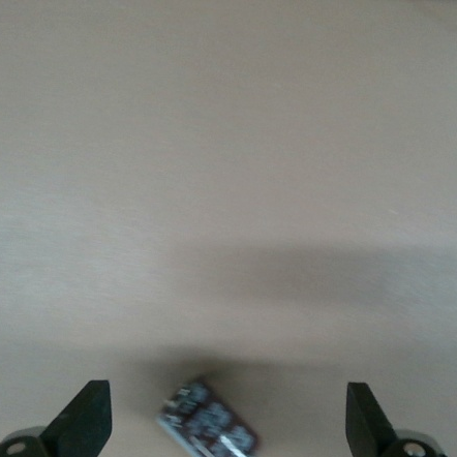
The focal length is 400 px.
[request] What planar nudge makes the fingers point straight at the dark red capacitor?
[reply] 1.1 centimeters to the left and 2.6 centimeters down should do it.
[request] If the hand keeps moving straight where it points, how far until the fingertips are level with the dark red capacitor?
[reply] Roughly 2.5 centimeters ahead of the tips.
